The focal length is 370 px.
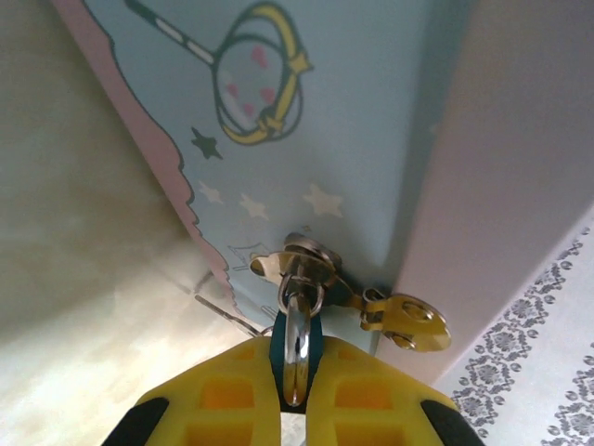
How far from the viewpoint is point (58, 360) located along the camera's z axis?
90 mm

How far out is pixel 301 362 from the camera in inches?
2.78

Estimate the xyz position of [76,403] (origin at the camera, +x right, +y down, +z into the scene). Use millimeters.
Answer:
(-60, 50, 101)

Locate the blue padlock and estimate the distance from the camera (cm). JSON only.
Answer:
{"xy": [297, 341], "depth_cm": 7.0}

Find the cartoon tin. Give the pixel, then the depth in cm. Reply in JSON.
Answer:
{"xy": [371, 111], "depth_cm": 4.6}

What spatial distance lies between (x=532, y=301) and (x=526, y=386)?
5.27 inches

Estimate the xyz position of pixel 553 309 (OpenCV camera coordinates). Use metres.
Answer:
(0.412, 0.131, 0.565)

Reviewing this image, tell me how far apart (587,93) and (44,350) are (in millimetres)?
108

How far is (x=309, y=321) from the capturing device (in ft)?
0.239

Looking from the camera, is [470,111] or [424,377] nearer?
[470,111]

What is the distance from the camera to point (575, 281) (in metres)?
0.558

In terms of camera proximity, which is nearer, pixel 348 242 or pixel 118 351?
pixel 348 242

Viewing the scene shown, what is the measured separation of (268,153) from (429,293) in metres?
0.039

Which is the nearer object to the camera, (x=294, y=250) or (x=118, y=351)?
(x=294, y=250)

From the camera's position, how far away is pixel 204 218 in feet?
0.300

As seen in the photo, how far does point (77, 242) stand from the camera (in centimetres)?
8.1

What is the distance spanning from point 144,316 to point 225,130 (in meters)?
0.074

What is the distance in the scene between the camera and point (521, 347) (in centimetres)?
57.7

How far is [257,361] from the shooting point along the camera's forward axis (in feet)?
0.257
